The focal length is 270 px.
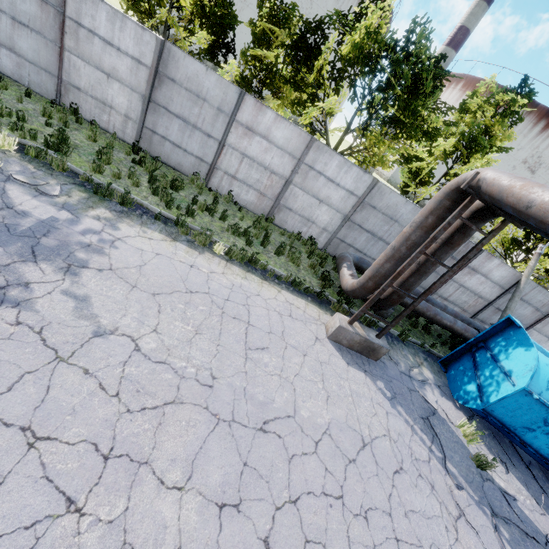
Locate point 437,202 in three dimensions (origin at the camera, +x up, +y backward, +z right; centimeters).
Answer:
(166, -638, 378)

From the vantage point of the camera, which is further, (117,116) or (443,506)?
(117,116)

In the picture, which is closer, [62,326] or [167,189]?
[62,326]

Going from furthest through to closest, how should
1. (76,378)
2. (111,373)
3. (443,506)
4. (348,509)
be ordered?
(443,506) > (348,509) > (111,373) > (76,378)

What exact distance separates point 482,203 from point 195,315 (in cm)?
691

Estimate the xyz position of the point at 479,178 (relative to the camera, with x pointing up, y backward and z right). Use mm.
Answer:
(1906, -5469, 4076)

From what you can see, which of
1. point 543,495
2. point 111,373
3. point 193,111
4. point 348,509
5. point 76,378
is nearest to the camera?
point 76,378

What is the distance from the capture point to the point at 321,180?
10.9 metres

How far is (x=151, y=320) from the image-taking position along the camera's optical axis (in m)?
5.27

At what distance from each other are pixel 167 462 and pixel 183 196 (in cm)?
817

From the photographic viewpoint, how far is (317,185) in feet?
36.2

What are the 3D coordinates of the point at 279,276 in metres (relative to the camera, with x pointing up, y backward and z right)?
(-0.07, -8.66, 0.15)

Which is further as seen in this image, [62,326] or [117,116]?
[117,116]

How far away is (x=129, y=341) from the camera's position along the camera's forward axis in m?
4.72

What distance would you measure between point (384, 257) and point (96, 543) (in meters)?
7.26

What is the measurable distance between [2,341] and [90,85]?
9.88 meters

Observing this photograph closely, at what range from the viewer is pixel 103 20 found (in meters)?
8.53

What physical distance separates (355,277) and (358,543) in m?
6.15

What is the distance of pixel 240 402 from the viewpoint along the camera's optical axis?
16.2 feet

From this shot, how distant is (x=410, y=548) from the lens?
4523mm

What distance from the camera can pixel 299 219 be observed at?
38.8ft

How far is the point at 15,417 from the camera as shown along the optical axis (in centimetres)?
330

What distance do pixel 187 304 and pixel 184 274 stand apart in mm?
962
